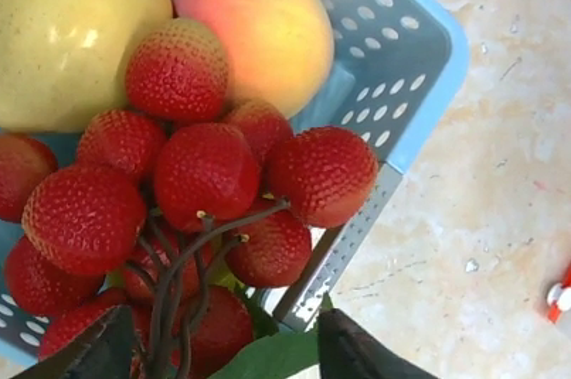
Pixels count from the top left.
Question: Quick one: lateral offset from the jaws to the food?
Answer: Left 0.013 metres.

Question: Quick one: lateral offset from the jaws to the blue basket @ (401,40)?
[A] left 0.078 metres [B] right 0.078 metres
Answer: [B] right 0.078 metres

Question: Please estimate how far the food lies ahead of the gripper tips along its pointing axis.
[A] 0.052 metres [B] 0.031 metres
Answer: [A] 0.052 metres

